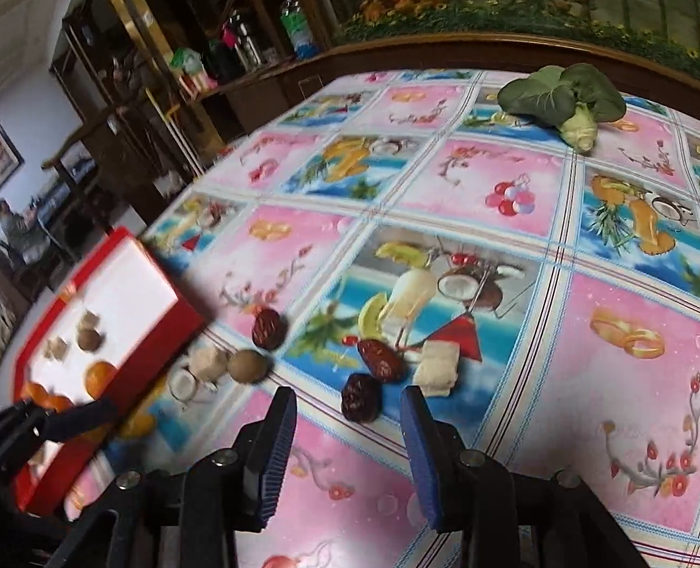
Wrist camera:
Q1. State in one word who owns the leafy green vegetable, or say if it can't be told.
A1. Unknown

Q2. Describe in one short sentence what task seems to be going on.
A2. A gripper seems to be picking up or sorting small food items on a table.

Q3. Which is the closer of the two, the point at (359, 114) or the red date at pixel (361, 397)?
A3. The red date at pixel (361, 397).

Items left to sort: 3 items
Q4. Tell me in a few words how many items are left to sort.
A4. 3 items

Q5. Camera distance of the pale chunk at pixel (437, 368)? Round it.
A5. Around 14 cm.

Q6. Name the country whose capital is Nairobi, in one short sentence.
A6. Nairobi is the capital of Kenya.

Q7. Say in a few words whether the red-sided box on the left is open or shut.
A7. It is open

